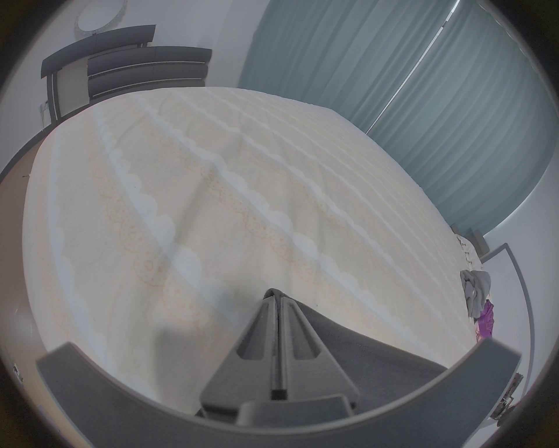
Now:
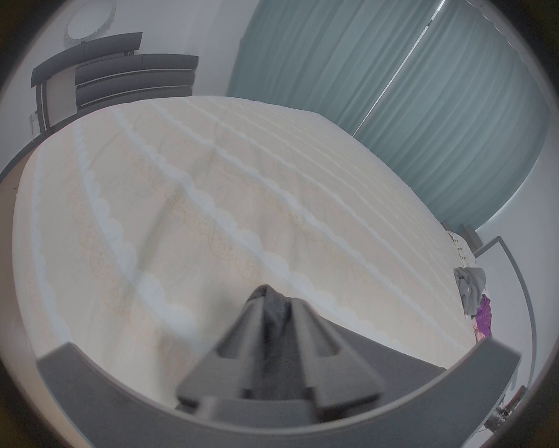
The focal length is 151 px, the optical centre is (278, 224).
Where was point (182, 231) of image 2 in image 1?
[218, 209]
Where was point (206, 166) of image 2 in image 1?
[236, 151]
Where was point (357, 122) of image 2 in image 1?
[371, 119]
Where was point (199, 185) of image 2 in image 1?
[231, 168]
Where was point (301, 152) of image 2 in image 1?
[320, 145]
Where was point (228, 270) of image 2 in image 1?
[263, 248]
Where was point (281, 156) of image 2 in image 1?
[303, 148]
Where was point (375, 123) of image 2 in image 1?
[389, 121]
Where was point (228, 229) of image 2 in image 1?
[261, 210]
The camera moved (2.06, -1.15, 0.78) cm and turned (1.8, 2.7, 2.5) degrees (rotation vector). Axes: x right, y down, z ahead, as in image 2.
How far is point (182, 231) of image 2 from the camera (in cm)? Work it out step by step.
In image 1: (218, 209)
Lens distortion: too large to triangulate
Depth: about 10.4 cm
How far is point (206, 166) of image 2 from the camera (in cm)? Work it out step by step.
In image 1: (236, 151)
Lens distortion: too large to triangulate
Depth: about 15.5 cm
